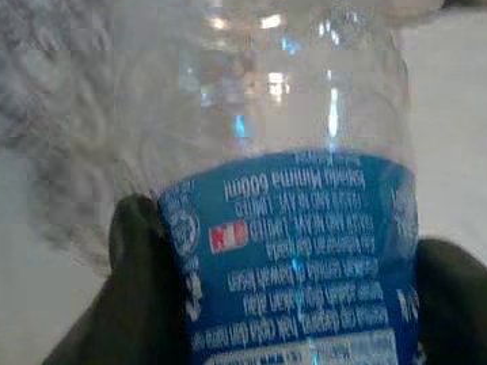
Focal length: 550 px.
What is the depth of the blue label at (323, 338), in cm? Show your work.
True span ≈ 3.3 cm
Opposite edges: (191, 347), (416, 333)
Span in the image = sqrt((416 - 191)^2 + (347 - 333)^2) = 225 px
Distance from the camera = focal length * true span / span in the image = 550 * 3.3 / 225 = 8.1 cm
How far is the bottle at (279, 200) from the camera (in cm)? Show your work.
True span ≈ 4.1 cm
Opposite edges: (161, 208), (414, 191)
Span in the image = sqrt((414 - 161)^2 + (208 - 191)^2) = 254 px
Distance from the camera = focal length * true span / span in the image = 550 * 4.1 / 254 = 8.9 cm
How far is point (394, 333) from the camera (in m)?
0.078
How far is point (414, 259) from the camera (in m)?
0.088
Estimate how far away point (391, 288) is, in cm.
8.0
